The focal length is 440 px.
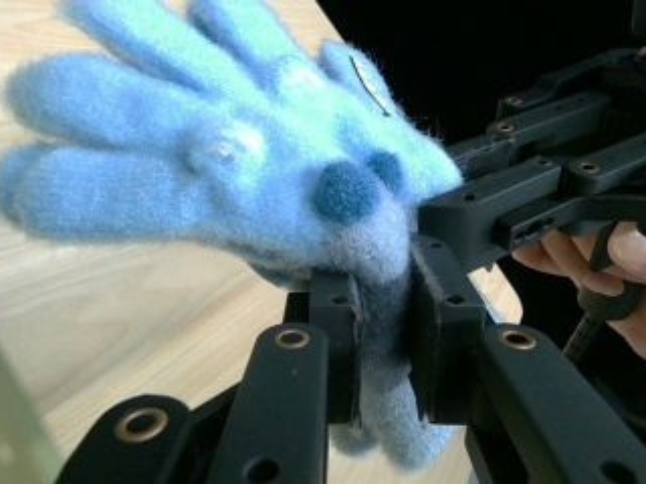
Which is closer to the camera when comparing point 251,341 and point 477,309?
point 477,309

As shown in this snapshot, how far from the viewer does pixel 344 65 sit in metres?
0.128

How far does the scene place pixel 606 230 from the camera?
136 millimetres

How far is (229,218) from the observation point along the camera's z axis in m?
0.078

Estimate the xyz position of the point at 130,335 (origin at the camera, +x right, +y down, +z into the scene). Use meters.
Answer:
(-0.095, 0.046, 0.220)

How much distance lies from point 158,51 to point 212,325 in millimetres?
191

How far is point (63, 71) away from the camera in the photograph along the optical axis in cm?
8.0

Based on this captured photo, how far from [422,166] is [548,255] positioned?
104 mm

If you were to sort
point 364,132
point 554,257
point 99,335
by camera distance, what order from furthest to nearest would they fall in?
point 99,335
point 554,257
point 364,132

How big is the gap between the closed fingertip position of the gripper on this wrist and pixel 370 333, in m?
0.031

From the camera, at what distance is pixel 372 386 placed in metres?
0.087

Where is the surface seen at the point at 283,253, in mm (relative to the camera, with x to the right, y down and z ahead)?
(-7, 2, 81)

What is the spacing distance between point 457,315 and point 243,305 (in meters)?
0.220

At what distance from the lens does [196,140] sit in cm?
7.9

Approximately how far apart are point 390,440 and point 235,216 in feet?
0.179

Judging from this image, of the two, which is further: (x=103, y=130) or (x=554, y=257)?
(x=554, y=257)

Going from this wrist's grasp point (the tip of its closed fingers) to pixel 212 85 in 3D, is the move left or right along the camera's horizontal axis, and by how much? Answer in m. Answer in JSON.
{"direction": "left", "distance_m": 0.035}

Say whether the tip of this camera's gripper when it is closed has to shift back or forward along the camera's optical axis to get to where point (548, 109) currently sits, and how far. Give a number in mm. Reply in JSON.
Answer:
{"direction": "forward", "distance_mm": 35}

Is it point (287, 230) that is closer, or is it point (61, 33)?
point (287, 230)

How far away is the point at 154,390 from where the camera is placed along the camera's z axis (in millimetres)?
215

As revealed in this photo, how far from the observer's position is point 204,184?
78 mm

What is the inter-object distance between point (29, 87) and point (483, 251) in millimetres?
108

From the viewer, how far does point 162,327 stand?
232mm

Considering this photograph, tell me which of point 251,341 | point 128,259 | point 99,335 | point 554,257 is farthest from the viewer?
point 251,341

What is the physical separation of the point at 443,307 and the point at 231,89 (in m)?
0.057

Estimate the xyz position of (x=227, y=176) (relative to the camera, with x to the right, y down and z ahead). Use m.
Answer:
(-0.017, -0.012, 0.078)

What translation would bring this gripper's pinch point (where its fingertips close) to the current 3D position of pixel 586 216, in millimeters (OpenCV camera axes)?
(59, -15, 5)
